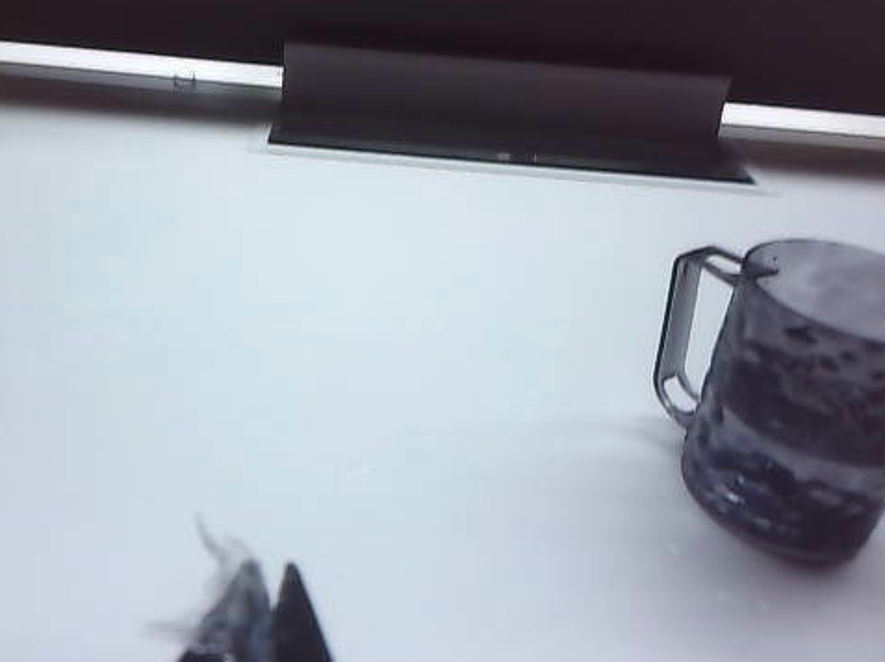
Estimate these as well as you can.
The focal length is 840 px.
**Question:** In this picture, how far from the camera is the cup in cm? Tell me briefly.
**Answer:** I'd estimate 28.5 centimetres.

**Question:** How much lateral travel brings the tool tip in line with the cup in cm? Tell me briefly.
**Answer:** It's 16.2 centimetres to the right.

